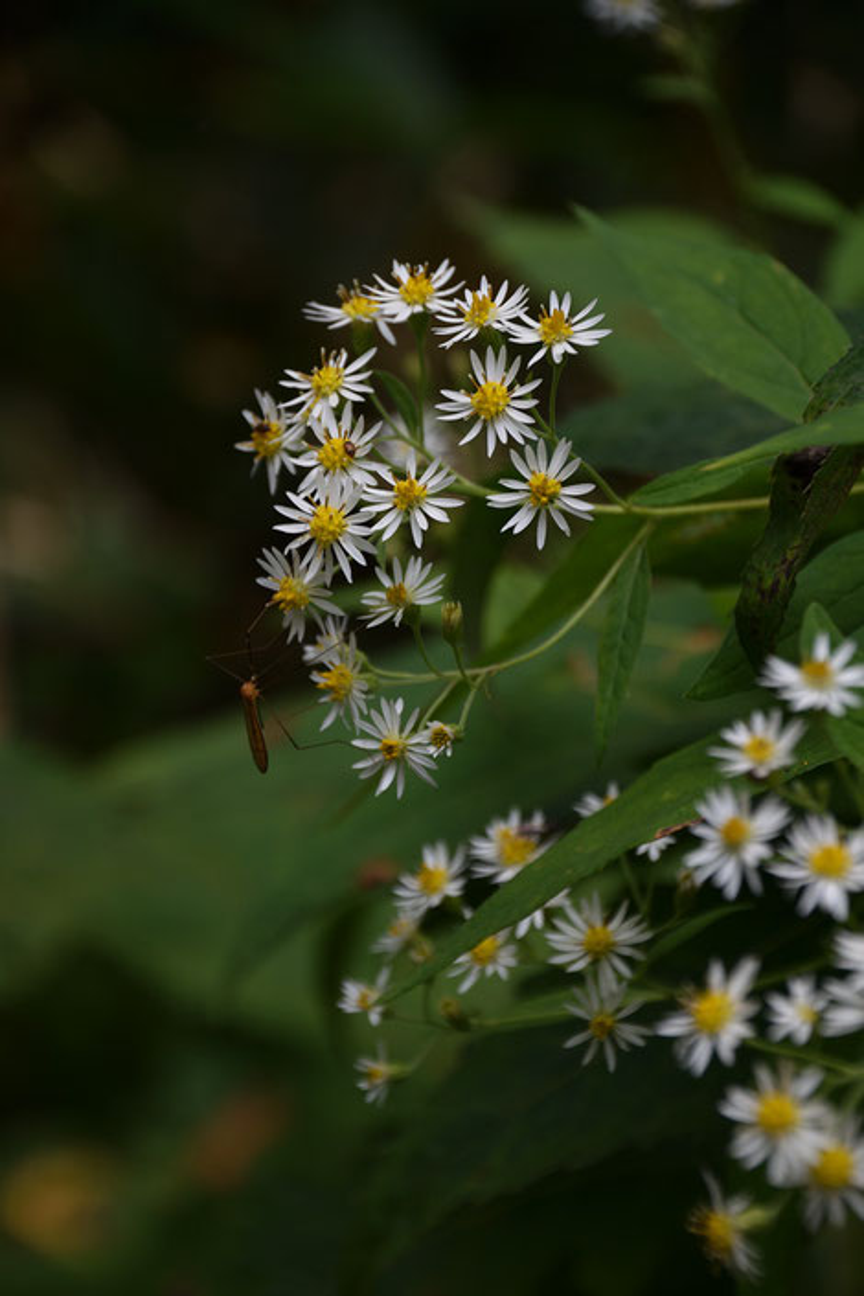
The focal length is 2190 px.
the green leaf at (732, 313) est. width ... 0.8 in.
